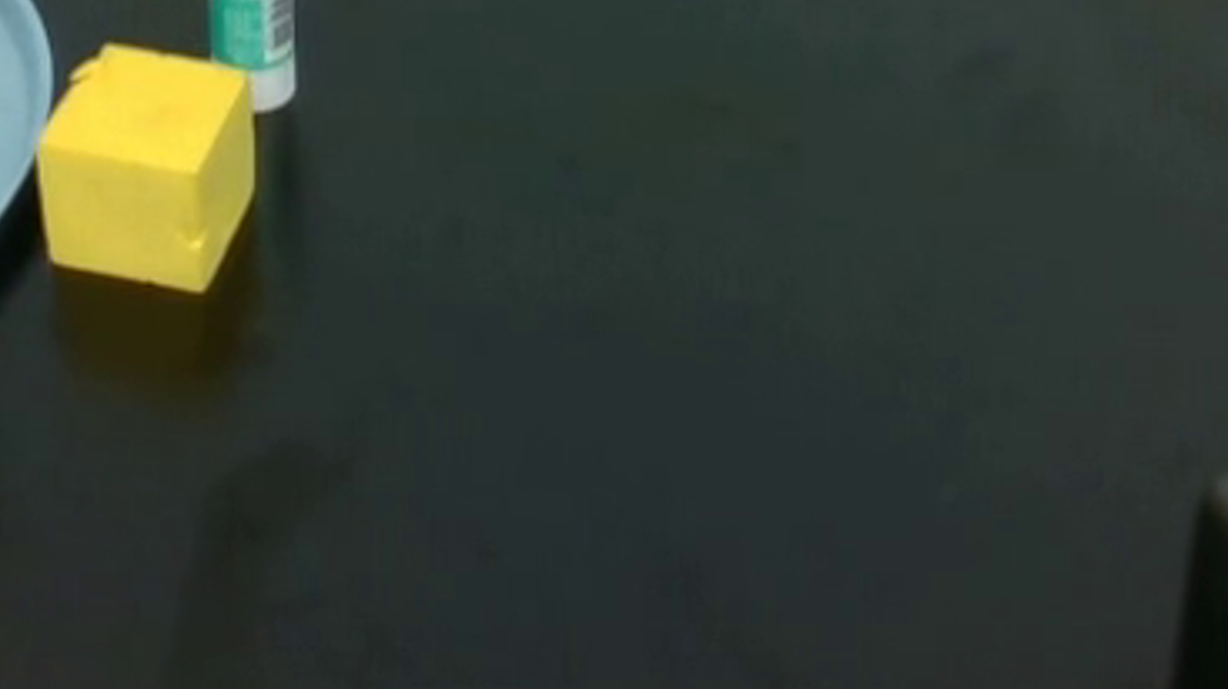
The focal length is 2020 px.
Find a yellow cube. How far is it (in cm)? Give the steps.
Pixel: (145, 155)
Opposite edges: (125, 275), (167, 58)
Size in the image = √((167 − 125)² + (275 − 58)²) = 221 px
True size ≈ 3.9 cm
Distance from the camera = focal length × true size / size in the image = 2020 × 3.9 / 221 = 35.6 cm
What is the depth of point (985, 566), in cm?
32.4
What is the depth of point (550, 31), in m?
0.421
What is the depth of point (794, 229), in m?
0.381
